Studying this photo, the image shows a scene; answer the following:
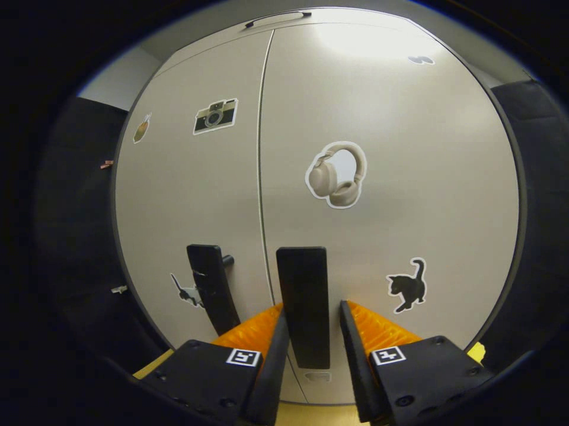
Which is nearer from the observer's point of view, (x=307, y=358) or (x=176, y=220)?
(x=307, y=358)

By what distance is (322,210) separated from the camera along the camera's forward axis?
0.14 meters

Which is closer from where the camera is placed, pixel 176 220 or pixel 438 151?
pixel 438 151

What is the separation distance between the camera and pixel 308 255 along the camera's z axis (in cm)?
10.8

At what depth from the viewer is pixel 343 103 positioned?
0.12 meters

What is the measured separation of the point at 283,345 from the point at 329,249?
8.5 centimetres

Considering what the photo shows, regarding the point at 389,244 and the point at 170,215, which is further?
the point at 170,215

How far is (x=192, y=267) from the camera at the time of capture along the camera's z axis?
12.5 centimetres

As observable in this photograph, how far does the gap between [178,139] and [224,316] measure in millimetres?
198

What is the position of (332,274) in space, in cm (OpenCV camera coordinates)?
(3.6, 5.5, 13.7)

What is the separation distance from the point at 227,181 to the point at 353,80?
0.15 m

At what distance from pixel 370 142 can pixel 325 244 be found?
94 mm

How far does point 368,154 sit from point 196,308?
0.25 m

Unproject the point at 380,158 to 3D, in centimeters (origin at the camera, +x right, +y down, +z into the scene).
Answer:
(7.0, -4.7, 12.2)

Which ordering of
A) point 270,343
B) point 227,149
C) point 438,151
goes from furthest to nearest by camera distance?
point 227,149 → point 438,151 → point 270,343

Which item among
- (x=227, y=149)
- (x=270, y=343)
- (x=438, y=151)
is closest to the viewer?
(x=270, y=343)

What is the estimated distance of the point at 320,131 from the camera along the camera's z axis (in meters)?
0.13

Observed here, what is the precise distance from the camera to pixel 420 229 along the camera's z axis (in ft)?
0.38

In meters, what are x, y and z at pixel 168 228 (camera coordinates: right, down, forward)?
(-0.129, 0.018, 0.178)

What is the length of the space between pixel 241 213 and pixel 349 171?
0.09m

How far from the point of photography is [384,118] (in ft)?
0.39

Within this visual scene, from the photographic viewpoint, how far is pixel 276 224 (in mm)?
145

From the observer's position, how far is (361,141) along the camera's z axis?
0.408 ft
